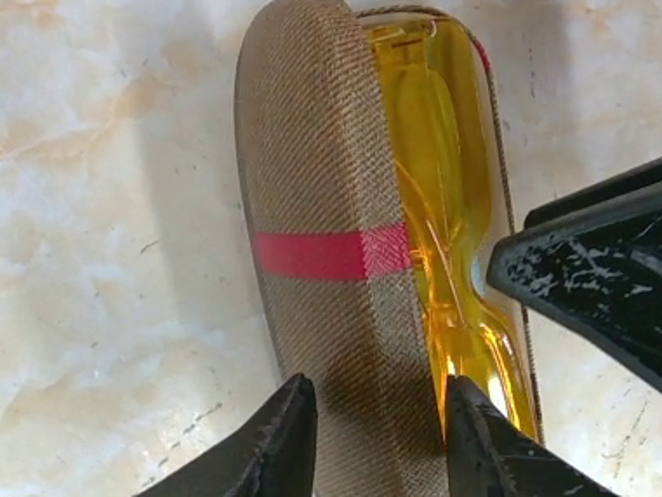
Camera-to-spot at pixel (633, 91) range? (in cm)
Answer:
Roughly 23.3 cm from the viewpoint.
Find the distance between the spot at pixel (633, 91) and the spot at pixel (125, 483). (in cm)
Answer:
Approximately 20.9 cm.
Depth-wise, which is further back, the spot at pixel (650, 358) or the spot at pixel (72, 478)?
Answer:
The spot at pixel (72, 478) sits farther back.
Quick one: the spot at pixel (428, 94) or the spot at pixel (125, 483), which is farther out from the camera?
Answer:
The more distant is the spot at pixel (125, 483).
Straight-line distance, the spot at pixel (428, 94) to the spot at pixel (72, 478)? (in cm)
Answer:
Straight line: 14.4 cm.
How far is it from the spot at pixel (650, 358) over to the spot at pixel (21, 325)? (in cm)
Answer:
15.8 cm
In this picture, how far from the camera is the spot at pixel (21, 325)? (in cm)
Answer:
18.5 cm from the camera.
